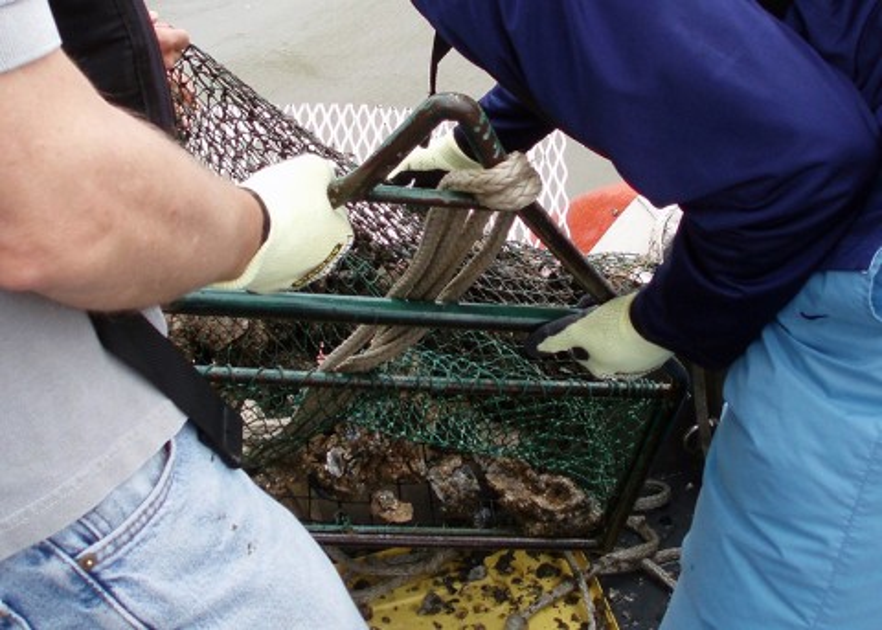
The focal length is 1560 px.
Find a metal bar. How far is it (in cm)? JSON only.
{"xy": [440, 384], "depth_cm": 204.4}
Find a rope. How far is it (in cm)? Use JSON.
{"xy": [432, 274], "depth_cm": 189.7}
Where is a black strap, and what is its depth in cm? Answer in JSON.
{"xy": [173, 379], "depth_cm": 153.1}
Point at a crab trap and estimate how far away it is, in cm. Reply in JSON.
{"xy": [419, 353], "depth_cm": 216.5}
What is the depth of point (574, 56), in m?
1.66
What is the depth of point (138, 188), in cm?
132.9
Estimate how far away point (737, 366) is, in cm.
180.7
